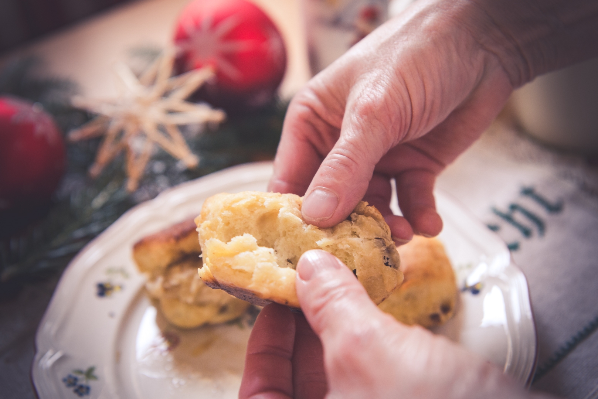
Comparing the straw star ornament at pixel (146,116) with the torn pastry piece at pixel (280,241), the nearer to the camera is the torn pastry piece.
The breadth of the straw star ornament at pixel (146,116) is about 8 cm.
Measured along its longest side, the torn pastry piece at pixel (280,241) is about 8 cm.
